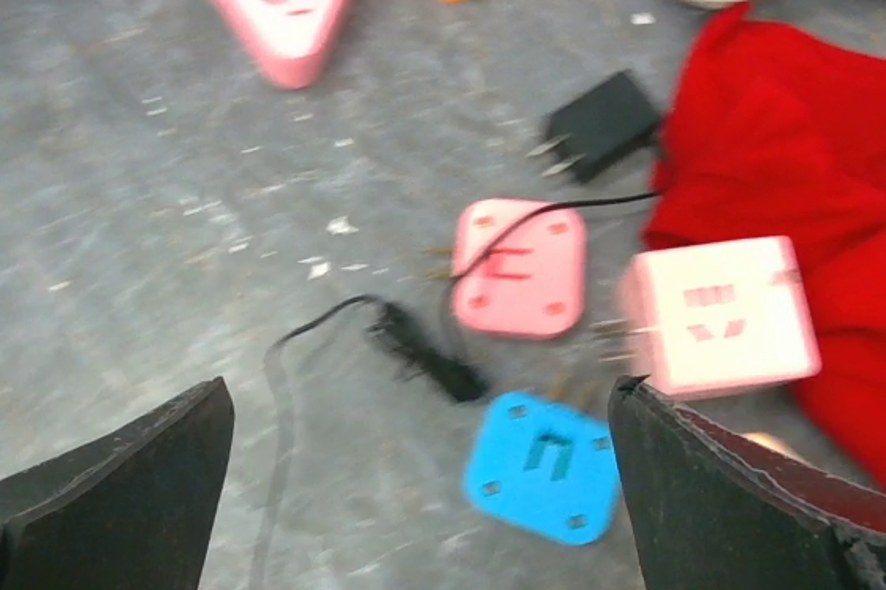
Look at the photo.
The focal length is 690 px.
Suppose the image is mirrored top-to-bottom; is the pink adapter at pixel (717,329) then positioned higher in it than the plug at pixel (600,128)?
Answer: yes
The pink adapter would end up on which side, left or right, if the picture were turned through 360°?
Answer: right
